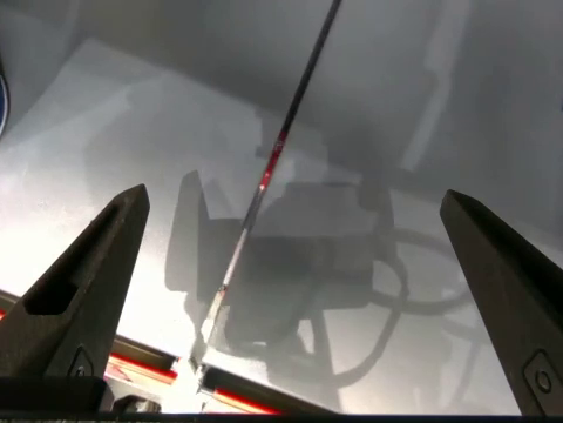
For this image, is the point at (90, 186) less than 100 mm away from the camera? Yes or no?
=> no
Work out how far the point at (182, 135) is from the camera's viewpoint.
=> roughly 19.5 cm
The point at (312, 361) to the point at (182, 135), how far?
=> roughly 13.1 cm
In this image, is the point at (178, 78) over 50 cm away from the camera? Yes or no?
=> no
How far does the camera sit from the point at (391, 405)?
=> roughly 19.4 cm
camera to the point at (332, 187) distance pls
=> roughly 20.1 cm
